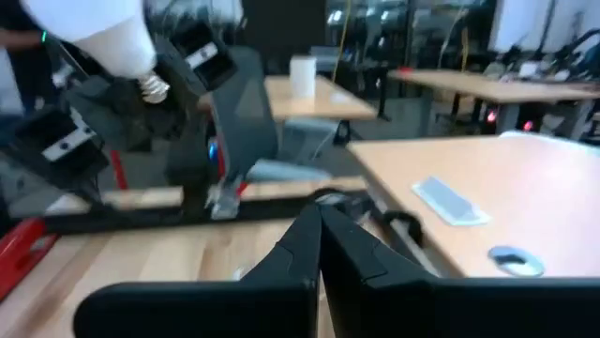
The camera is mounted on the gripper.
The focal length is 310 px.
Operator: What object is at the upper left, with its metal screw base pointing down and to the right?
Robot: It is a white light bulb.
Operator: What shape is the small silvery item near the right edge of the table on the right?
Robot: It is round, like a flat disc.
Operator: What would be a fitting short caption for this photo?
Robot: Robot workspace with wooden tables
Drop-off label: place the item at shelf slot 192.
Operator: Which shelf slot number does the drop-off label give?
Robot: Slot 192
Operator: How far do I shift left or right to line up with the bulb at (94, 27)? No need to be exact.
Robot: Left: 12 centimetres.
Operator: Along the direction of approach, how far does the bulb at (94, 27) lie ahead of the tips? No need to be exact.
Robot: 8 centimetres.
